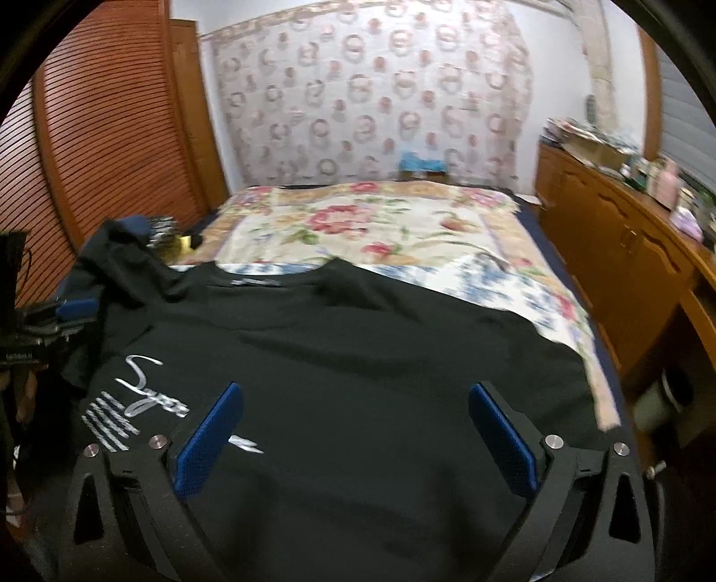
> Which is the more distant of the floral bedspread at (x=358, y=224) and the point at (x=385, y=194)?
The point at (x=385, y=194), by depth.
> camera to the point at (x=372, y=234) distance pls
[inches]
Approximately 36.7 inches.
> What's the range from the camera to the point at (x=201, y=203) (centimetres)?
It's 121.9 centimetres away.
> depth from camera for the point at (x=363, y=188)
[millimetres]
Roughly 1262 millimetres from the viewpoint.
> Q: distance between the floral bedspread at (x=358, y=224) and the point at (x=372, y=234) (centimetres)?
roughly 9.6 centimetres
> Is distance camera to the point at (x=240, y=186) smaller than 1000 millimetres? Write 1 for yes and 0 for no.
0
